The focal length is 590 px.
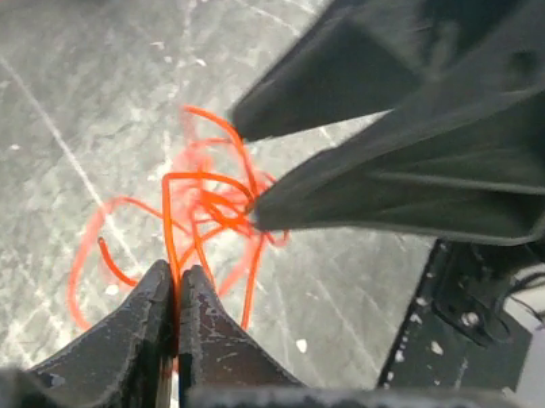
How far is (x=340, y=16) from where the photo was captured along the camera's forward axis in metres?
0.171

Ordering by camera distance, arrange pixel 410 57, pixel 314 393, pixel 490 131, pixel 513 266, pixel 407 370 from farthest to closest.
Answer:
pixel 513 266 → pixel 407 370 → pixel 410 57 → pixel 490 131 → pixel 314 393

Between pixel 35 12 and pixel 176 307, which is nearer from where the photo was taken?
pixel 176 307

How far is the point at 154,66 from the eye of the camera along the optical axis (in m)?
0.506

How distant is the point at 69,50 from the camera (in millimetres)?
473

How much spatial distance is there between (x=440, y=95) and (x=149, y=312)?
0.084m

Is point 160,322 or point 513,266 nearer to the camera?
point 160,322

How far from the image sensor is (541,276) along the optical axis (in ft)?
1.843

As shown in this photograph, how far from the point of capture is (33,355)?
14.98 inches

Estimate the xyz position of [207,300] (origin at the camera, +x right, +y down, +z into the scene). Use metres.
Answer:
(-0.013, 0.019, 0.113)

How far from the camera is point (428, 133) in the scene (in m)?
0.143

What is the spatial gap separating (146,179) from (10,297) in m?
0.141

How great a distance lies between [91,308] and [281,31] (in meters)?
0.336

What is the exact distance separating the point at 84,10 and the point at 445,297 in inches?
16.24

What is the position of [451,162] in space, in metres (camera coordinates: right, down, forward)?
(0.046, -0.011, 0.160)

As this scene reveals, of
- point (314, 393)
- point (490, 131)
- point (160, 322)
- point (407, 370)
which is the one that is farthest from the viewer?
point (407, 370)

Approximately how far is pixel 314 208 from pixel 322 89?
4.5 cm

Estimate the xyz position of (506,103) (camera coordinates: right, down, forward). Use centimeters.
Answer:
(5.0, -2.2, 13.3)

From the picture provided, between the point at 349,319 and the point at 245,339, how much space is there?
0.426m

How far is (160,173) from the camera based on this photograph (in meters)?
0.472

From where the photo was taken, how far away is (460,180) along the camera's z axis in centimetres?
15.9

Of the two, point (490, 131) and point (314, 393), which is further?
point (490, 131)

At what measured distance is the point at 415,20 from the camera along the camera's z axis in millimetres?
179
